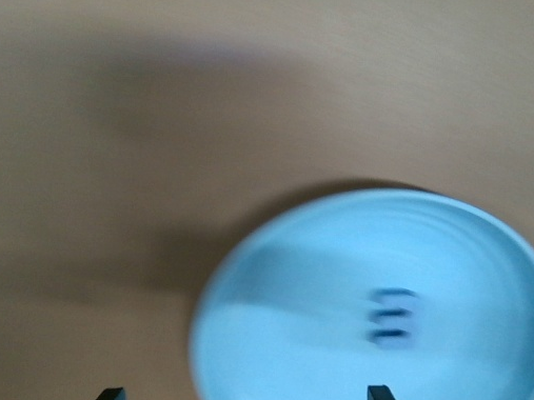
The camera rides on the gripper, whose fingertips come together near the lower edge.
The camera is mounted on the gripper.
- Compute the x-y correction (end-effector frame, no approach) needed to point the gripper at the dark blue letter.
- 78 mm to the right; 12 mm up
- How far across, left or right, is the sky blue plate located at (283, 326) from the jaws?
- 17 mm to the right
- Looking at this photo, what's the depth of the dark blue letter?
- 232 mm
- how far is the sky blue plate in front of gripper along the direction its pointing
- 72 mm
